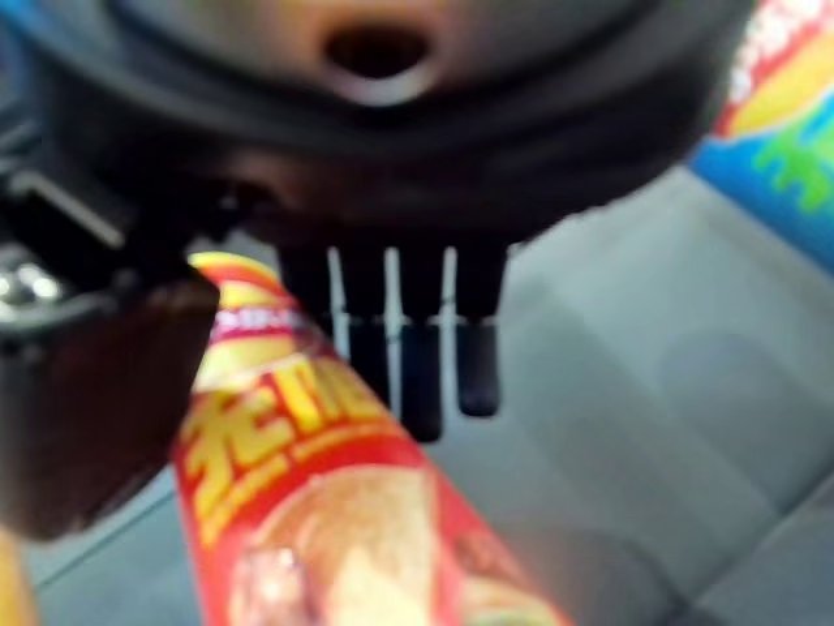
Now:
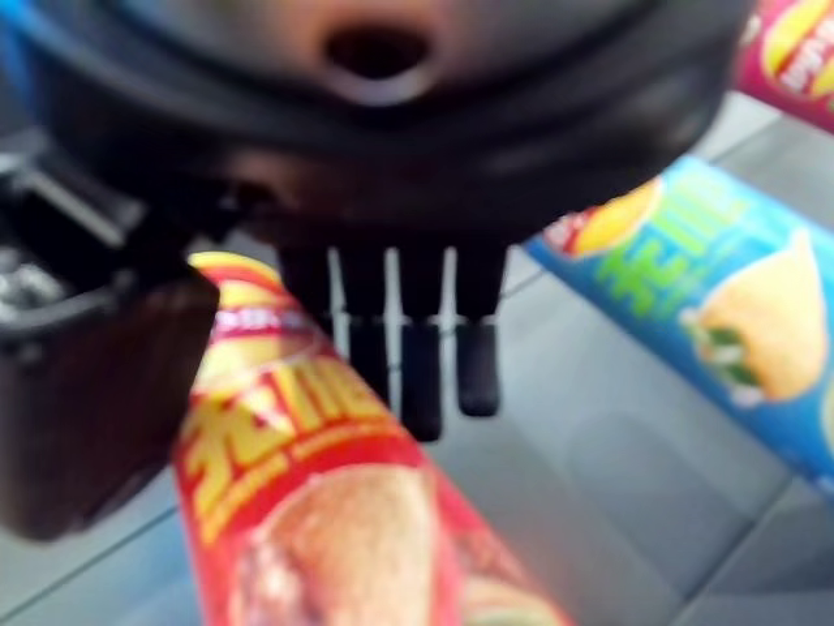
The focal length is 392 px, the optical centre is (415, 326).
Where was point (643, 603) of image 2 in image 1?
[716, 494]
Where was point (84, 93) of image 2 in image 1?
on the gripper
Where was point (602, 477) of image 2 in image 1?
[676, 380]
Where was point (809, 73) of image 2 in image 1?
out of view
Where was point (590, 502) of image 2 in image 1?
[663, 404]
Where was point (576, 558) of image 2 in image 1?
[648, 455]
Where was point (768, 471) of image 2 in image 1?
out of view
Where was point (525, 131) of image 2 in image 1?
on the gripper
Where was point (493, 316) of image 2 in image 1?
on the gripper
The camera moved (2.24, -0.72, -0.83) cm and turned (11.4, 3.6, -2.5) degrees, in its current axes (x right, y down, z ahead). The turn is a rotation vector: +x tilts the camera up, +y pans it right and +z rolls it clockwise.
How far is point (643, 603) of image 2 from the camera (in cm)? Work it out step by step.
In image 1: (716, 494)
Lens distortion: small
With the camera's turn undone = (716, 494) rotated by (-11.4, -3.6, 2.5) degrees = (701, 599)
Disparity in x = 701 - 643 = 58 px
Pixels from centre = 701 - 415 = 286 px
Depth = (focal length * move right - pixels from centre * move ahead) / disparity = (392 * 2.24 - 286 * (-0.83)) / 58 = (878.08 - (-237.38)) / 58 = 1115.46 / 58 = 19.2 cm
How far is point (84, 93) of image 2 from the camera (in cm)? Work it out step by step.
In image 1: it moves with the camera, so can't triangulate
Depth by eye ~ 4.5 cm
